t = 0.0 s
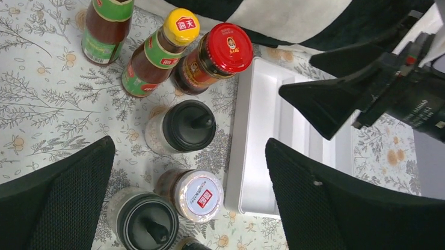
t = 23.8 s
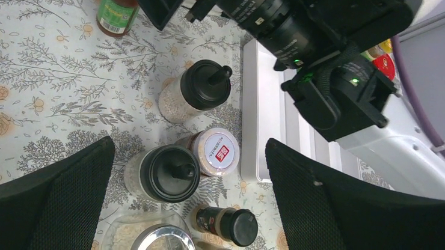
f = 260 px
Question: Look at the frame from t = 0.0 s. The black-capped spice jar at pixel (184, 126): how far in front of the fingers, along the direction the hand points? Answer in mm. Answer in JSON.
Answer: {"answer_mm": 95}

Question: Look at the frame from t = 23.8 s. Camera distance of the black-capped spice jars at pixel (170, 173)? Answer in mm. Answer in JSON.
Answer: {"answer_mm": 269}

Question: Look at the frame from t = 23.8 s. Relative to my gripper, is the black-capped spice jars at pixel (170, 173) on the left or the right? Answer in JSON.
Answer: {"answer": "left"}

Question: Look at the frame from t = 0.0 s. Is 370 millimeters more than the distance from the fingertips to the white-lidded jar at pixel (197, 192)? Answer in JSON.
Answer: {"answer": true}

